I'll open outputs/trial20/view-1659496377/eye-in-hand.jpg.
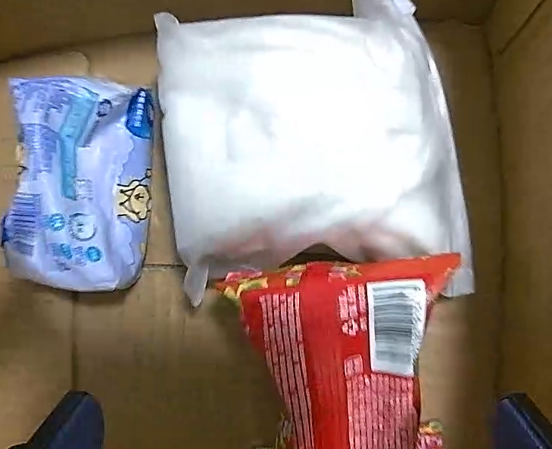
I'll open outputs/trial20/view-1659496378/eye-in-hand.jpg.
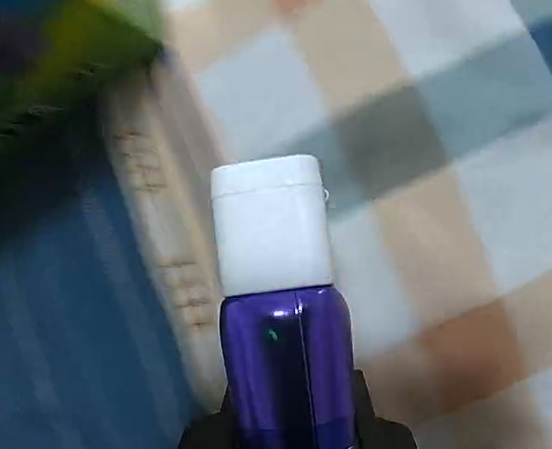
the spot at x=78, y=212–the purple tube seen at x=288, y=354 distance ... 17.8 cm
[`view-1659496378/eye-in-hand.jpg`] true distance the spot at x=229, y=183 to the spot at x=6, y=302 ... 21.9 cm
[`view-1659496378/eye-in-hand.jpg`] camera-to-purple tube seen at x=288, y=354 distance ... 9.1 cm
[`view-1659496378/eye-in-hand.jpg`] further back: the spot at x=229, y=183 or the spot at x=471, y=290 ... The spot at x=471, y=290
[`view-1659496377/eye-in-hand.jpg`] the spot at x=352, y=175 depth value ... 13.5 cm
